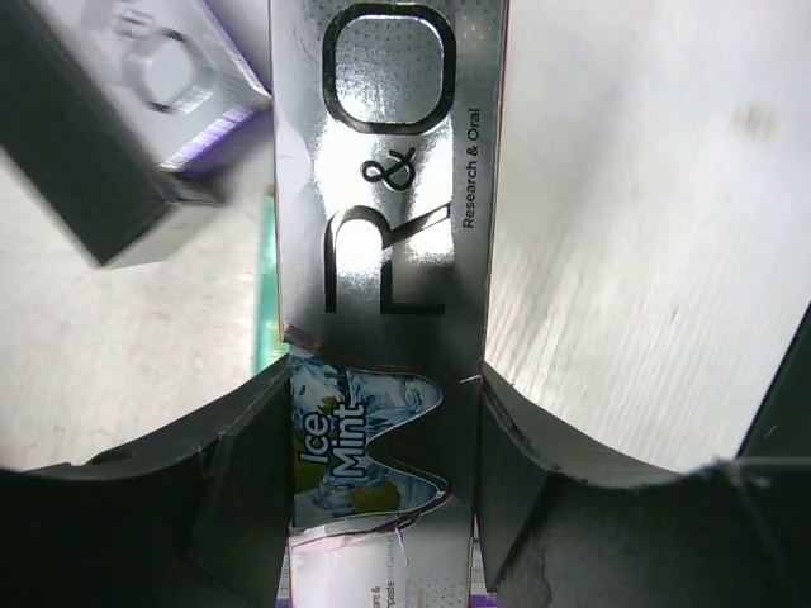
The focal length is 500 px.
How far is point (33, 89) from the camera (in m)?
0.169
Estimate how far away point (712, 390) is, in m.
0.233
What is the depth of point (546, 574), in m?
0.074
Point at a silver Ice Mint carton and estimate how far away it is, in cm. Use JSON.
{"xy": [387, 89], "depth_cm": 9.7}
